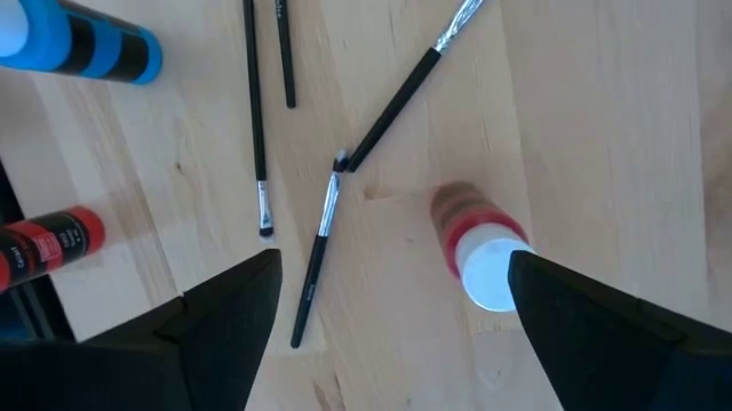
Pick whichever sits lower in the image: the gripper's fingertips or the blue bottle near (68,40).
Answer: the gripper's fingertips
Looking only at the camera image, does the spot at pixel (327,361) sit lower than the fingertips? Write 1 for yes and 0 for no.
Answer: 1
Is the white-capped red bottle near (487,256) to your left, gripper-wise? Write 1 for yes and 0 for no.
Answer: 0
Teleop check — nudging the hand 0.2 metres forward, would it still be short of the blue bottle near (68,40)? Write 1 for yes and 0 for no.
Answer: 0
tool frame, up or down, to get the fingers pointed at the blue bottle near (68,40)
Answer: up
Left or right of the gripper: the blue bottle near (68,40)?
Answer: left
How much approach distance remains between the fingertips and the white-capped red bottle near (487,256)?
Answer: around 0.015 metres
